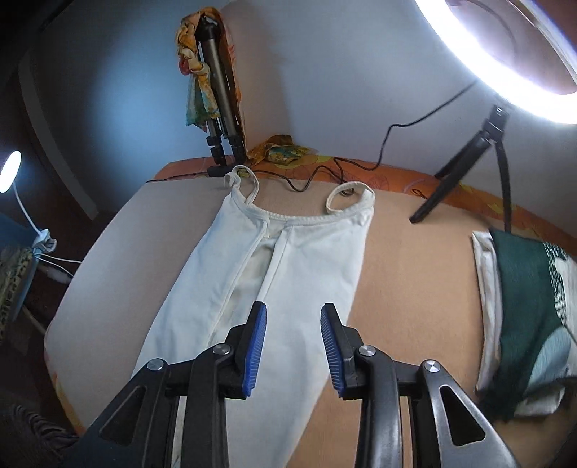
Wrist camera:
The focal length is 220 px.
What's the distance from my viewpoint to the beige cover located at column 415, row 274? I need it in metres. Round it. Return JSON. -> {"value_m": 0.22}
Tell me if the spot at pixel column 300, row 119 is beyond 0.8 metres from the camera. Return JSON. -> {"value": false}
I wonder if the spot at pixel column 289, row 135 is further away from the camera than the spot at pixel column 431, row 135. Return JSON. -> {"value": true}
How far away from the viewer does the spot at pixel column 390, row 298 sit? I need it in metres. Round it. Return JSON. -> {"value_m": 0.21}
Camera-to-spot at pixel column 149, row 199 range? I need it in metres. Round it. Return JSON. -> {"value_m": 0.42}
